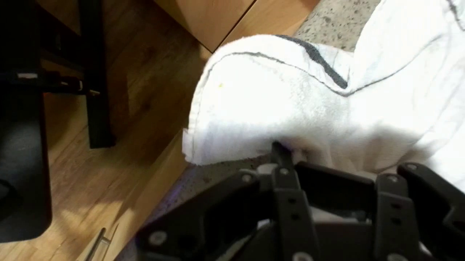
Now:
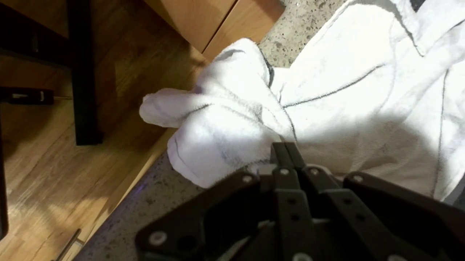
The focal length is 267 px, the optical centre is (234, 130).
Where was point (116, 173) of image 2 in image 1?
[128, 176]
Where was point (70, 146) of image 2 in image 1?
[83, 150]
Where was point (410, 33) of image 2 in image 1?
[454, 6]
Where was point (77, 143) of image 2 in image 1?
[91, 146]
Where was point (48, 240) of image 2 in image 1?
[61, 247]
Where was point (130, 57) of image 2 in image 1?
[141, 58]
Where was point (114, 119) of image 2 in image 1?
[127, 121]
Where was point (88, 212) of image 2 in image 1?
[101, 217]
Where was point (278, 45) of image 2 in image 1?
[327, 20]
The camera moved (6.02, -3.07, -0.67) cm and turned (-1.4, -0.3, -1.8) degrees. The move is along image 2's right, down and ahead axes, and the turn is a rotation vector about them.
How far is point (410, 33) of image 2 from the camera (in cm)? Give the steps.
Same point in image 1: (454, 6)
Lens distortion: small
With the camera's turn undone = (454, 6) rotated by (1.4, 0.3, 1.8) degrees = (463, 5)
Shift in x = 463 - 410 = 53 px
Pixels from centre = 463 - 234 = 229 px
Depth = (focal length * move right - pixels from centre * move ahead) / shift = (267 * 6.02 - 229 * (-0.67)) / 53 = (1607.34 - (-153.43)) / 53 = 1760.77 / 53 = 33.2 cm
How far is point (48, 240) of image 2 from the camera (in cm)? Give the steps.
Same point in image 1: (61, 247)
Lens distortion: small
With the camera's turn undone = (61, 247) rotated by (1.4, 0.3, 1.8) degrees = (61, 234)
Shift in x = 61 - 48 = 13 px
Pixels from centre = 61 - 234 = -173 px
Depth = (focal length * move right - pixels from centre * move ahead) / shift = (267 * 6.02 - (-173) * (-0.67)) / 13 = (1607.34 - 115.91) / 13 = 1491.43 / 13 = 114.7 cm
